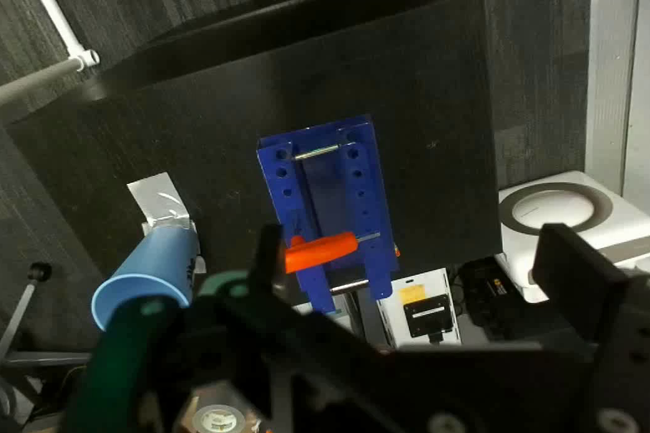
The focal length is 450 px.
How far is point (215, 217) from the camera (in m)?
0.54
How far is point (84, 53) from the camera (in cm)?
127.6
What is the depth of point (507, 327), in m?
1.36
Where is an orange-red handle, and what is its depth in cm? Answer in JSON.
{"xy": [317, 252], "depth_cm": 36.8}
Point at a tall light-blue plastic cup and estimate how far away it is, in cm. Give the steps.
Location: (154, 272)
Edges: (98, 287), (194, 260)
Span in the image = √((194 - 98)² + (287 - 260)²) = 100 px
True span ≈ 9.6 cm
Distance = focal length × true span / span in the image = 450 × 9.6 / 100 = 43.2 cm
